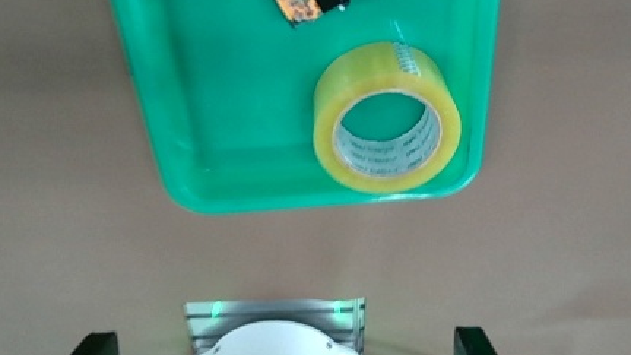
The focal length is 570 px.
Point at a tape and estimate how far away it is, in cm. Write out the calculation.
Position in the image: (398, 164)
Edges: (387, 43), (387, 192)
Size in pixels = 192 - 43 = 149 px
Physical size ≈ 11.7 cm
Distance from the camera = focal length × physical size / size in pixels = 570 × 11.7 / 149 = 44.8 cm
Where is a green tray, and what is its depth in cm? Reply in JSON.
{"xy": [225, 76], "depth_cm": 44.4}
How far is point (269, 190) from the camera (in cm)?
48.4
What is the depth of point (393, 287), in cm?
58.9
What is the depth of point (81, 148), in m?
0.48
